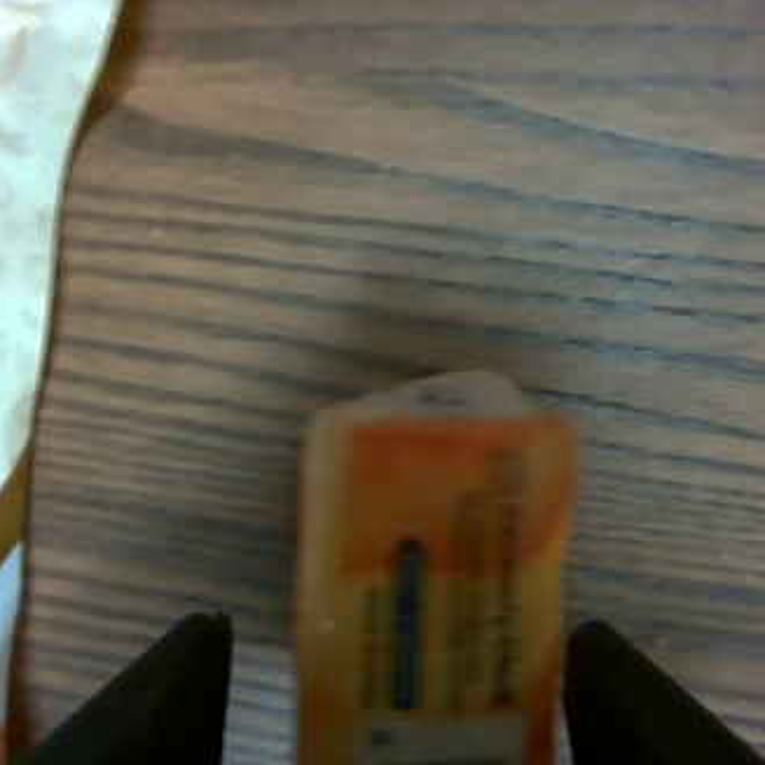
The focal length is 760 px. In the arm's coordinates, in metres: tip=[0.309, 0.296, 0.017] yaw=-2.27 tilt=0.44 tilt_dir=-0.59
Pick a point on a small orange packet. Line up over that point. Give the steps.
Small orange packet: at (438, 581)
Spot straight below the gripper: (401, 657)
Error right in the picture ≈ 0.005 m
Error up in the picture ≈ 0.014 m
Picture right, in the arm's axes = (cos(yaw), sin(yaw)) = (cos(-2.27), sin(-2.27)) = (-0.644, -0.765)
Picture up, in the arm's axes = (-sin(yaw), cos(yaw)) = (0.765, -0.644)
Move = error right × picture right + error up × picture up = 0.005 × (-0.644, -0.765) + 0.014 × (0.765, -0.644) = (0.007, -0.013) m
New position = tip + move = (0.309, 0.296) + (0.007, -0.013) = (0.316, 0.283) m
Length of the move = √(0.007² + (-0.013)²) = 0.015 m
Lined up before the move (within 0.02 m)? 0.015 < 0.02, so yes
